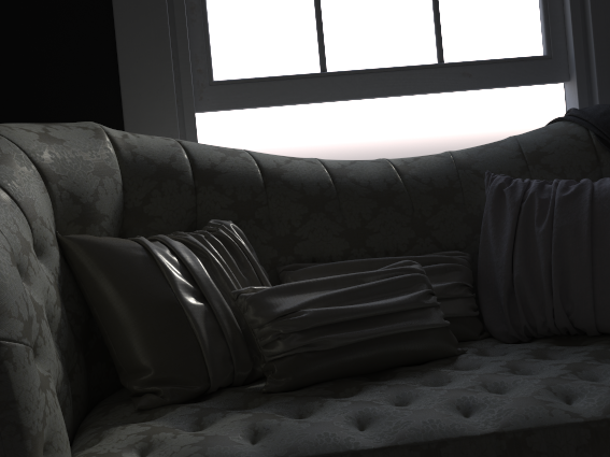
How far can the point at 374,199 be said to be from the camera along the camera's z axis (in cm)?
274

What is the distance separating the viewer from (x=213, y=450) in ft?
5.82

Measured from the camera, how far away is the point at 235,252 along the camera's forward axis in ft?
8.01

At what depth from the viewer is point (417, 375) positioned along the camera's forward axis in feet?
7.16

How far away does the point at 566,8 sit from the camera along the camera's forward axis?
11.2ft

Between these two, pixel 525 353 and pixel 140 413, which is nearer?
pixel 140 413

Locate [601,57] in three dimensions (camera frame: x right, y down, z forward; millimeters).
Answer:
(1053, -607, 3389)

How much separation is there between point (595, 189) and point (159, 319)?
1187mm

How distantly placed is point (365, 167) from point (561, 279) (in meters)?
0.69

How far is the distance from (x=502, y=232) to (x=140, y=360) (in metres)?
1.04

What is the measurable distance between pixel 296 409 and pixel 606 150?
1359mm

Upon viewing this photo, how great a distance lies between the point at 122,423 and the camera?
203 cm

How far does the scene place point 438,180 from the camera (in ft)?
9.21

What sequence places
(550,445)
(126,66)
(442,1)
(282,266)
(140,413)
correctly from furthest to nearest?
(442,1) → (126,66) → (282,266) → (140,413) → (550,445)

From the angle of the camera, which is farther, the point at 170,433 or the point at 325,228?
the point at 325,228

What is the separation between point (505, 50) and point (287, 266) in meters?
1.37

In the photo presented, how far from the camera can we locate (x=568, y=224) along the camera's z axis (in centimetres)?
247

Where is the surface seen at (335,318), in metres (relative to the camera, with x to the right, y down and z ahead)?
(0.07, 0.20, 2.18)

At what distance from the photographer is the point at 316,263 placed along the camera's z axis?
2.63m

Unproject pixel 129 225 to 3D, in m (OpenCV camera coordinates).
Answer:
(-0.47, -0.01, 2.53)

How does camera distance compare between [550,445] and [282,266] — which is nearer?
[550,445]

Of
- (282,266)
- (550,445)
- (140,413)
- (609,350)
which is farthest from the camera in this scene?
(282,266)

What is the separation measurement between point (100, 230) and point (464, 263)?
0.98m
